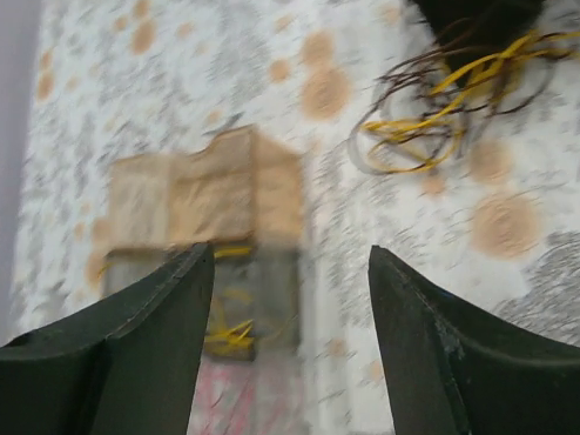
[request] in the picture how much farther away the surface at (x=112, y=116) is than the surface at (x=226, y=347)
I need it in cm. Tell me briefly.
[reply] It's 14.2 cm deeper.
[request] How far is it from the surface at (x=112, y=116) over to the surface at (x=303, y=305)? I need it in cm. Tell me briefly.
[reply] The distance is about 33.0 cm.
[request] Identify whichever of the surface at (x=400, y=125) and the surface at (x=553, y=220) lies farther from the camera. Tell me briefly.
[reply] Farther: the surface at (x=400, y=125)
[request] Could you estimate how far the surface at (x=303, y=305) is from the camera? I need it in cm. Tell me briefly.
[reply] Estimated at 35.7 cm.
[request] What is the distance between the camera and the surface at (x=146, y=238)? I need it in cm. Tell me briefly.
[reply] Looks like 43.4 cm.
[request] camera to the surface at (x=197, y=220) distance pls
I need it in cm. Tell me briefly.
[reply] Around 42.9 cm.
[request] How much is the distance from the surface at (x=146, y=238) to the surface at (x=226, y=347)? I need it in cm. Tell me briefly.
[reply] Looks like 13.0 cm.
